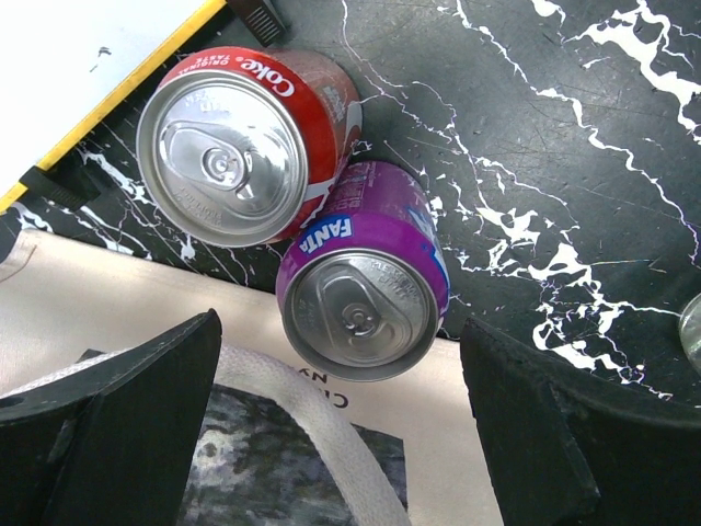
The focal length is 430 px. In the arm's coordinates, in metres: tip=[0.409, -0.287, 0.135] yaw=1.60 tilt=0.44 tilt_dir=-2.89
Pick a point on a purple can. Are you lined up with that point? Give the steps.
Purple can: at (362, 296)
Going straight down, the gripper lands at: (337, 320)
Gap right in the picture ≈ 0.008 m
Gap up in the picture ≈ 0.011 m
Picture right, in the arm's axes = (cos(yaw), sin(yaw)) = (cos(1.60), sin(1.60)) = (-0.029, 1.000)
Picture up, in the arm's axes = (-sin(yaw), cos(yaw)) = (-1.000, -0.029)
Move = gap right · picture right + gap up · picture up = 0.008 · (-0.029, 1.000) + 0.011 · (-1.000, -0.029) = (-0.011, 0.008) m
Target = tip + move = (0.409, -0.287) + (-0.011, 0.008) = (0.398, -0.279) m
Length of the move = √((-0.011)² + 0.008²) = 0.014 m
Lined up (within 0.02 m)? 0.014 < 0.02, so yes
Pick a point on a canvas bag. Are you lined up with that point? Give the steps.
Canvas bag: at (99, 296)
Going straight down, the gripper lands at: (337, 320)
Gap right in the picture ≈ -0.156 m
Gap up in the picture ≈ -0.047 m, ignoring height (the point only appears above the landing spot because of the viewpoint)
Picture right, in the arm's axes = (cos(yaw), sin(yaw)) = (cos(1.60), sin(1.60)) = (-0.029, 1.000)
Picture up, in the arm's axes = (-sin(yaw), cos(yaw)) = (-1.000, -0.029)
Move = gap right · picture right + gap up · picture up = -0.156 · (-0.029, 1.000) + (-0.047) · (-1.000, -0.029) = (0.052, -0.155) m
Target = tip + move = (0.409, -0.287) + (0.052, -0.155) = (0.461, -0.442) m
Length of the move = √(0.052² + (-0.155)²) = 0.163 m
Lined up (within 0.02 m)? 0.163 ≥ 0.02, so no
